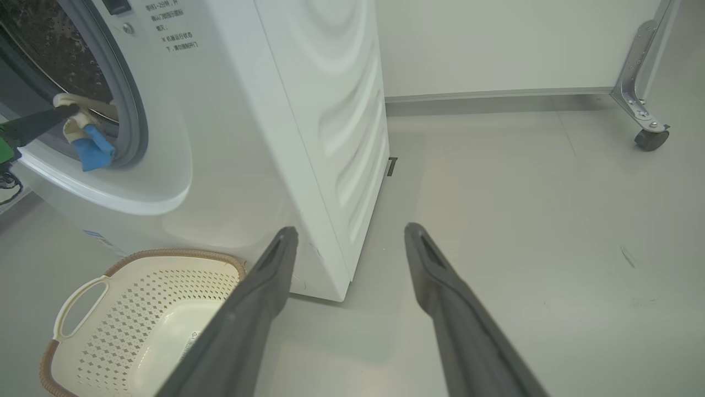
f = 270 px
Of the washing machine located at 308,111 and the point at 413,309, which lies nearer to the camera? The washing machine located at 308,111.
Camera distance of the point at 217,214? 35.6 centimeters.
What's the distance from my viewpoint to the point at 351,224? 47.3 centimeters.
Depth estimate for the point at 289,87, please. 26.2 centimeters.
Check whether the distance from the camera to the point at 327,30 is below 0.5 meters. Yep.
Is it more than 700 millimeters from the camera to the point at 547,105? Yep.
